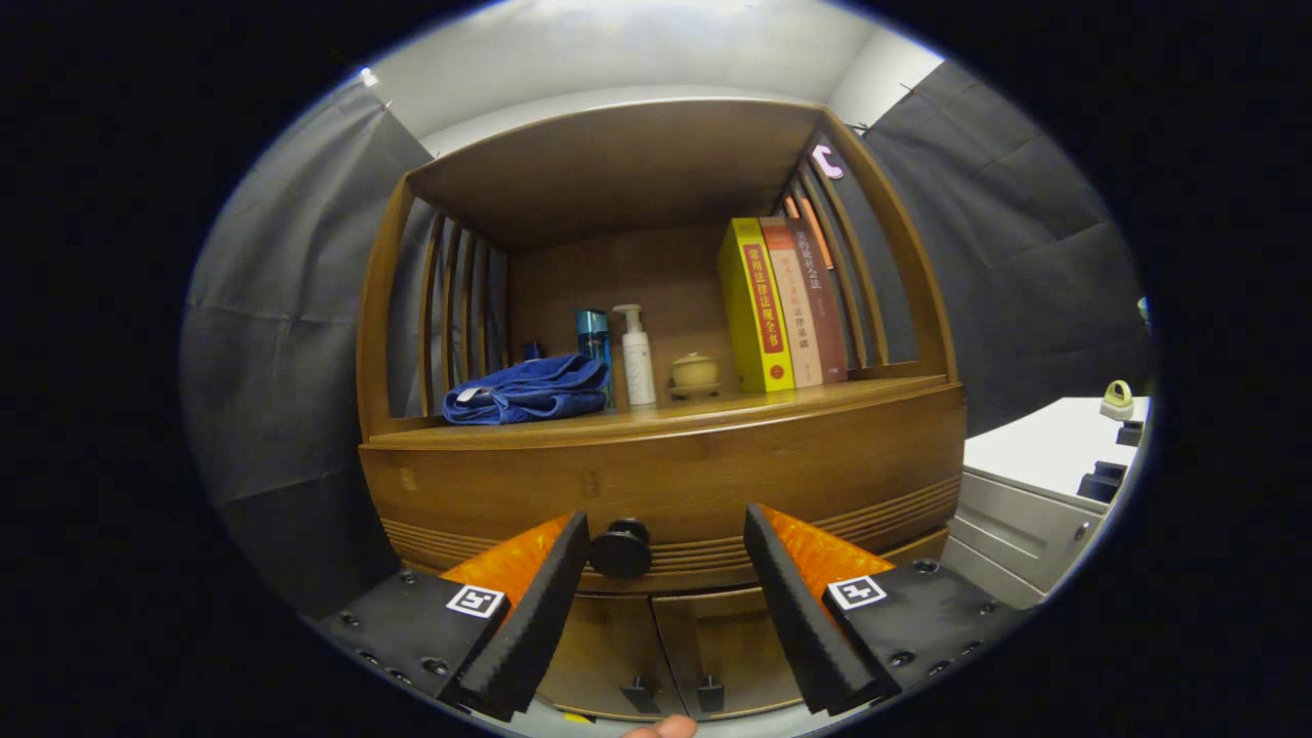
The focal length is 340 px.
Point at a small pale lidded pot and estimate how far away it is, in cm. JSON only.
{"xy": [694, 372], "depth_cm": 50.8}
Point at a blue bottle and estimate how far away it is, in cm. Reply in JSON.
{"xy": [592, 343], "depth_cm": 53.8}
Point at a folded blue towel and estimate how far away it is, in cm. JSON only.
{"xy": [528, 390], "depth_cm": 33.8}
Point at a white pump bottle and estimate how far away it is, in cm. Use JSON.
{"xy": [637, 354], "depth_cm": 55.0}
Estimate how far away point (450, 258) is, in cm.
42.7
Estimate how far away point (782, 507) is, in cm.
21.4
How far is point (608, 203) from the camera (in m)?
0.49
